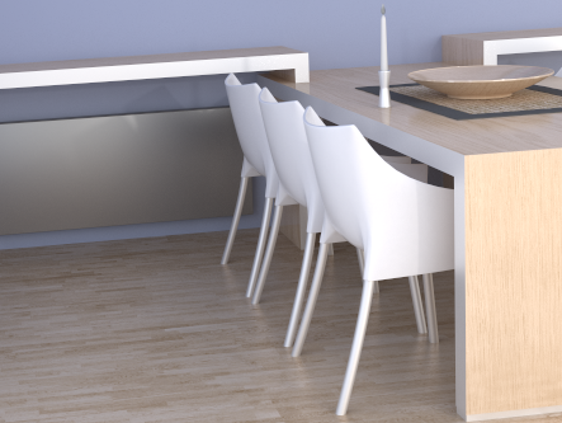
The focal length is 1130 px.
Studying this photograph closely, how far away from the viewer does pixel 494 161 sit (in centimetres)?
295

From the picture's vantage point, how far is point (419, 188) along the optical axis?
3093mm

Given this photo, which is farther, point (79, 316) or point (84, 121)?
point (84, 121)

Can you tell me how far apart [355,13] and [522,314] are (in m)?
2.46

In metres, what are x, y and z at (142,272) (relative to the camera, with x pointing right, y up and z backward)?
(-0.57, -0.25, -4.59)

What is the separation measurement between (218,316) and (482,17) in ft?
7.18

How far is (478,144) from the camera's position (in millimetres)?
3090

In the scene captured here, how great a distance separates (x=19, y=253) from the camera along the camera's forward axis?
4947 mm

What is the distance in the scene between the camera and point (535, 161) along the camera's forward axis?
2.98 metres

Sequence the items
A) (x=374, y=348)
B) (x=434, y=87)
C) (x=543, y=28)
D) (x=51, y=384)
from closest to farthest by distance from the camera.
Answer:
(x=51, y=384) → (x=374, y=348) → (x=434, y=87) → (x=543, y=28)

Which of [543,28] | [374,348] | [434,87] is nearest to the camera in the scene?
[374,348]

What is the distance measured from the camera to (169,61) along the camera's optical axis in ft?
15.1

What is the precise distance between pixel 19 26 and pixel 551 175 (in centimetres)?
270

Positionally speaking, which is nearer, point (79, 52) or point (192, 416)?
point (192, 416)

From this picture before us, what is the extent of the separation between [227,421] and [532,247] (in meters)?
0.93

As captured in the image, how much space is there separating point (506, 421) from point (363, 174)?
751 mm

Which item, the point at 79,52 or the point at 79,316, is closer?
the point at 79,316

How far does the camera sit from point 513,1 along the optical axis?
538 centimetres

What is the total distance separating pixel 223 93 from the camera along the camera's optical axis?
5129 mm

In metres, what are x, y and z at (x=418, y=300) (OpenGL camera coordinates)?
(0.44, -0.29, -3.78)

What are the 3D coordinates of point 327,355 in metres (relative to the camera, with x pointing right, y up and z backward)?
(0.14, -0.45, -3.61)

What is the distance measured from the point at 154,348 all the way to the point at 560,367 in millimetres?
1283

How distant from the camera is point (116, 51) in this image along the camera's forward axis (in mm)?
4965
